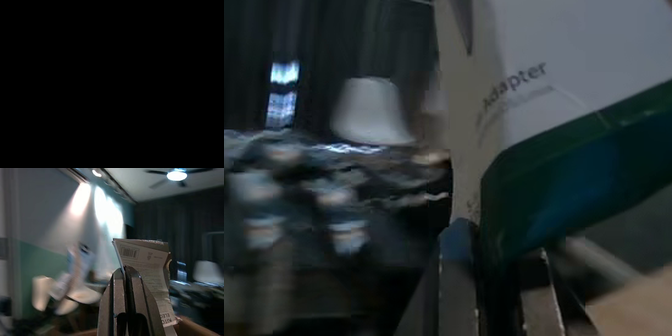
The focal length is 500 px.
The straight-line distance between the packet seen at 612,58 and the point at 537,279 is 39 millimetres.
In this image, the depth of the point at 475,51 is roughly 115 millimetres.
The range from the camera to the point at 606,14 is 90 millimetres.
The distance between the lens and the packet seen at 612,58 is 84 millimetres.
